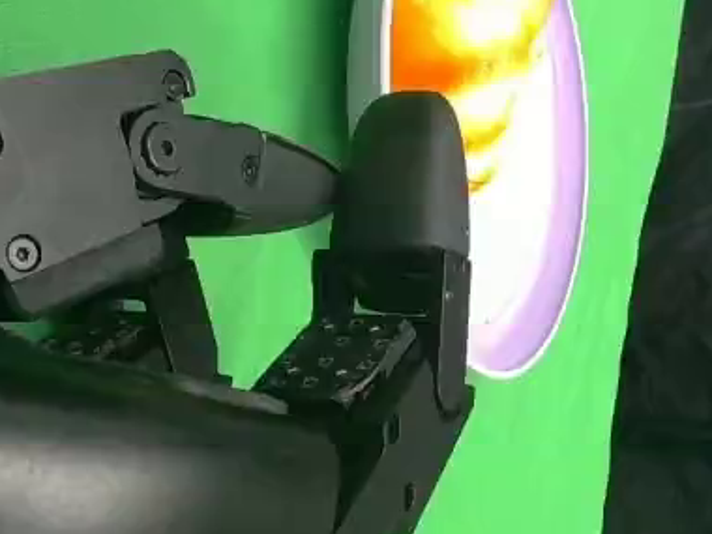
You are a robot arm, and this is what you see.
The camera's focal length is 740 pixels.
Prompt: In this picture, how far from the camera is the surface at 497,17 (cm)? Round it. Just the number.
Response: 27

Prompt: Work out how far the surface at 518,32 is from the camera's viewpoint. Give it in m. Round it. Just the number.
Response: 0.28

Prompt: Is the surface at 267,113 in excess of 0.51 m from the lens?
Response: no

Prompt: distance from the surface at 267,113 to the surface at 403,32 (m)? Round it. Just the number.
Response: 0.06

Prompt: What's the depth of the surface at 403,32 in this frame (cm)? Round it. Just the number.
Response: 25

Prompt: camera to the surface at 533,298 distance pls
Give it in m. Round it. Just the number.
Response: 0.37

